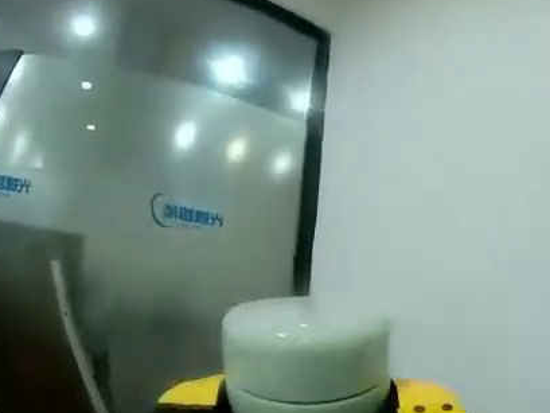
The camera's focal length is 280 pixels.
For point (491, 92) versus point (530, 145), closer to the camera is point (530, 145).
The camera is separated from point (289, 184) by one hundred six centimetres.
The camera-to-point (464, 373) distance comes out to forty-five centimetres.
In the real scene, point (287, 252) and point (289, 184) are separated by twenty-five centimetres, point to point.
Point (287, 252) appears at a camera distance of one hundred two centimetres.
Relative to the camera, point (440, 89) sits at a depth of sixty-eight centimetres.
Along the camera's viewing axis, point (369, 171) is eighty-seven centimetres out.
